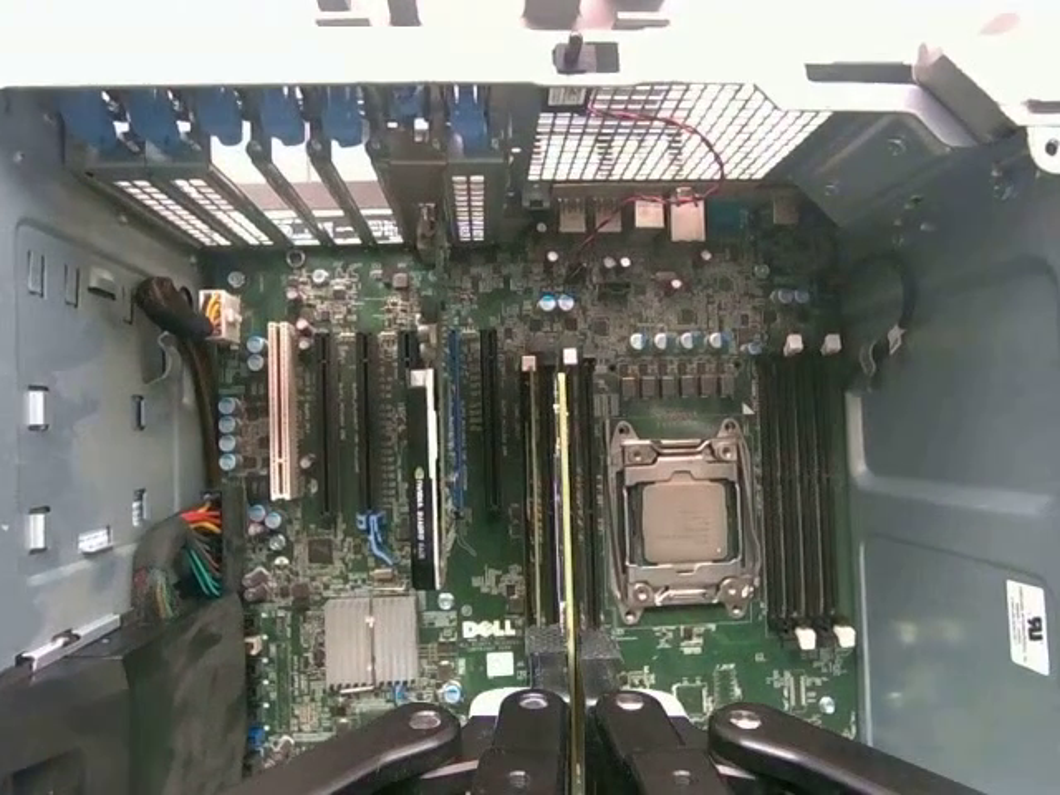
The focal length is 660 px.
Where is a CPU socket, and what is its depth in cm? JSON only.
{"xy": [683, 529], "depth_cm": 33.1}
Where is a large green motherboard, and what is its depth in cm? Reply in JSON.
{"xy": [668, 322], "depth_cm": 34.2}
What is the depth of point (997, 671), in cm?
24.9
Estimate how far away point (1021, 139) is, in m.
0.20
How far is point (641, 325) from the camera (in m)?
0.34
